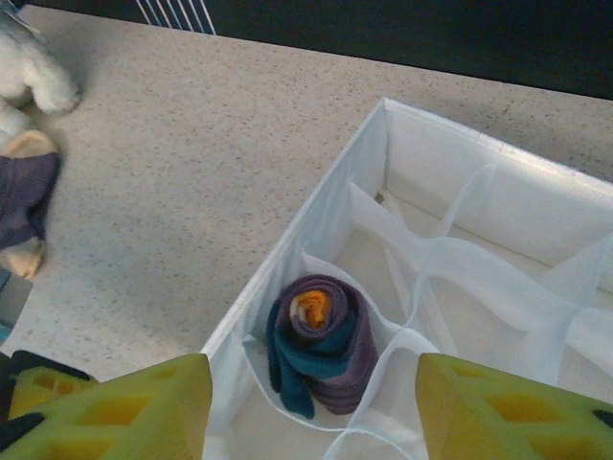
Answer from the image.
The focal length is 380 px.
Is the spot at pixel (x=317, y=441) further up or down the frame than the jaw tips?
Down.
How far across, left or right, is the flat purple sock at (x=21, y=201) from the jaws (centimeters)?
31.4 cm to the left.
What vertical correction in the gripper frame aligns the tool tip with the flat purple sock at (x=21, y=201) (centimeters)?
7.5 cm down.
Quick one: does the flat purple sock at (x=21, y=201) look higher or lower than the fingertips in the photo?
Higher.
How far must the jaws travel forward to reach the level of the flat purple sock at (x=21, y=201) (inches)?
12.1 in.
